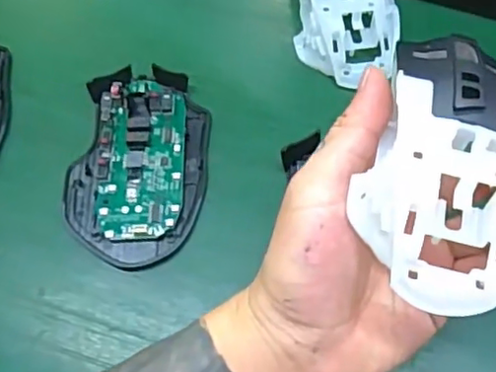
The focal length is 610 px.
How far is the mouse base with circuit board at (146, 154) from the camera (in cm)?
34.1
